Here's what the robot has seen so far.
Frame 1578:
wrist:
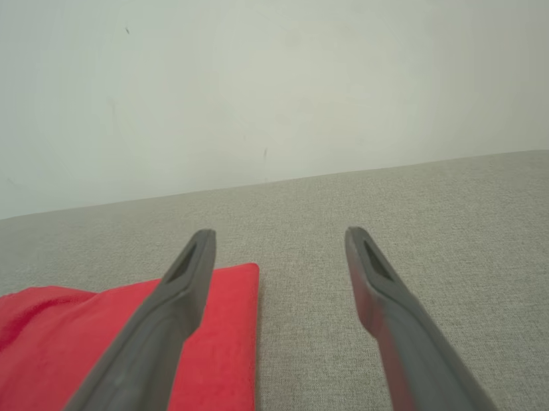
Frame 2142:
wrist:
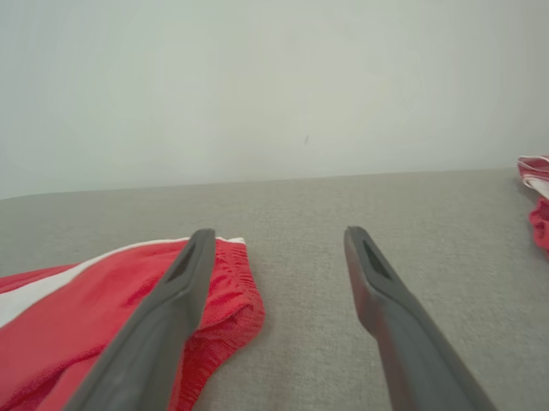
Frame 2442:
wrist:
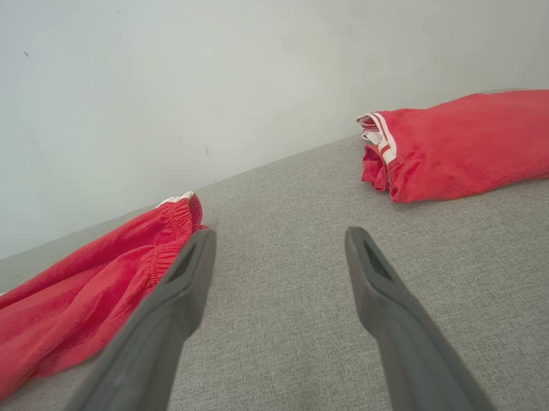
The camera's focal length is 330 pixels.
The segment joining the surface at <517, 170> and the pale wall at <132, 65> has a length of five hundred fifty millimetres.
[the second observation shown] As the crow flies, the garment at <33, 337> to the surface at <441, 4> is five hundred fifty-one millimetres.
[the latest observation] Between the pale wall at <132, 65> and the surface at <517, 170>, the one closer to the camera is the surface at <517, 170>.
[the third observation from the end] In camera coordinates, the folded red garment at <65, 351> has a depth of two hundred fourteen millimetres.
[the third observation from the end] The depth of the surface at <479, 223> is two hundred eighty-nine millimetres.
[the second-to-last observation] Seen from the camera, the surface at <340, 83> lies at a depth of five hundred one millimetres.
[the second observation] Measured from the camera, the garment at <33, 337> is one hundred eighty-six millimetres away.
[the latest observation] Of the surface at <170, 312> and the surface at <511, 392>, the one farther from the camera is the surface at <511, 392>.
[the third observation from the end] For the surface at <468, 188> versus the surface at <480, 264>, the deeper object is the surface at <468, 188>.
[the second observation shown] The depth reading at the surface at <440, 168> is five hundred twenty-five millimetres.
